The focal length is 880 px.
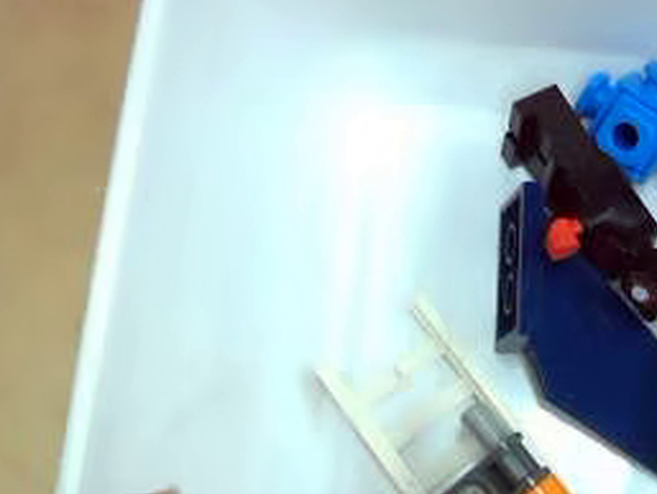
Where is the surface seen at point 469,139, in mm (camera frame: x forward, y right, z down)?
(190, 30, -23)

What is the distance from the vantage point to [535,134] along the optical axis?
179 mm

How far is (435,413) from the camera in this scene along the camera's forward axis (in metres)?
0.174

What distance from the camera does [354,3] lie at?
18.7 centimetres

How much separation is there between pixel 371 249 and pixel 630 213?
0.052 metres

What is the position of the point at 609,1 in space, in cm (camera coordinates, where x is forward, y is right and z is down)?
(17.7, 5.6, -4.8)

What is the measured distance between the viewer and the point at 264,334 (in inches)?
6.88

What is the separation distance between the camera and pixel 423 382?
6.92 inches

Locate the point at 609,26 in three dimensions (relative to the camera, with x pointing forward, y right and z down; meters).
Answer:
(0.183, 0.058, -0.045)

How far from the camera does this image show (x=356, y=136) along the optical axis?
0.192 meters

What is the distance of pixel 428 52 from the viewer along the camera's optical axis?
7.60 inches

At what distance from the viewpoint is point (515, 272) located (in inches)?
6.90

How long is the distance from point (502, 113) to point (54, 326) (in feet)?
0.338

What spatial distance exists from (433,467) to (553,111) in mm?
75

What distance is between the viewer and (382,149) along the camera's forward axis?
0.625 ft

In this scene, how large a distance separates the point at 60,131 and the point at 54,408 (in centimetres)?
5.9

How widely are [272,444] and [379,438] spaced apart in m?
0.021

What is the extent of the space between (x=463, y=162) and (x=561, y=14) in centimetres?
3.5
